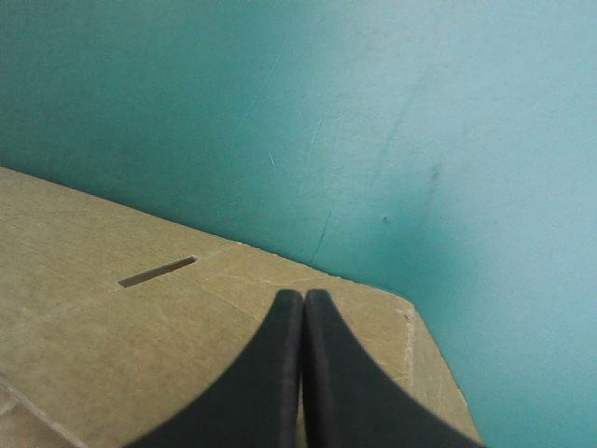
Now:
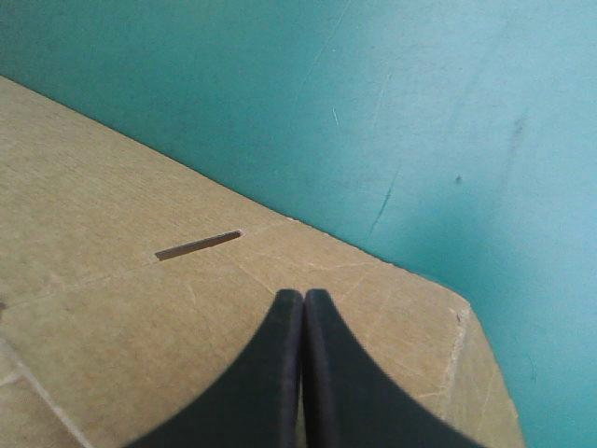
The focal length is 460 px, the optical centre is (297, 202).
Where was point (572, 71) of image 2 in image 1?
[479, 122]
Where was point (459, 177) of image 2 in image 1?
[386, 217]
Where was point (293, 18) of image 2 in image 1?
[228, 65]
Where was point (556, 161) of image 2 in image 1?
[468, 202]
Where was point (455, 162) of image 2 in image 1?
[381, 203]
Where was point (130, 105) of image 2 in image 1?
[69, 146]
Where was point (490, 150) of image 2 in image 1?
[411, 192]
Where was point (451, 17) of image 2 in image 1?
[374, 70]
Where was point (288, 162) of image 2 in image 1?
[229, 203]
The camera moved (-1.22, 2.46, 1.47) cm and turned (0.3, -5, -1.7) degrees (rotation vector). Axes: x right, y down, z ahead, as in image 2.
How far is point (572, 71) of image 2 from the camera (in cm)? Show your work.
Match in image 1: (479, 122)
Lens distortion: small
Corrected for the turn = (479, 122) rotated by (-0.3, 5, 1.7) degrees = (529, 128)
Parallax in y = 128 - 71 = 57 px
Pixels from centre = 128 - 202 = -74 px
Depth = (focal length * move down - pixels from centre * move ahead) / parallax = (460 * 2.46 - (-74) * 1.47) / 57 = (1131.6 - (-108.78)) / 57 = 1240.38 / 57 = 21.8 cm
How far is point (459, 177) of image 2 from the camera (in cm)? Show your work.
Match in image 1: (386, 217)
Lens distortion: small
Corrected for the turn = (386, 217) rotated by (-0.3, 5, 1.7) degrees = (428, 223)
Parallax in y = 223 - 177 = 46 px
Pixels from centre = 223 - 202 = 21 px
Depth = (focal length * move down - pixels from centre * move ahead) / parallax = (460 * 2.46 - 21 * 1.47) / 46 = (1131.6 - 30.87) / 46 = 1100.73 / 46 = 23.9 cm
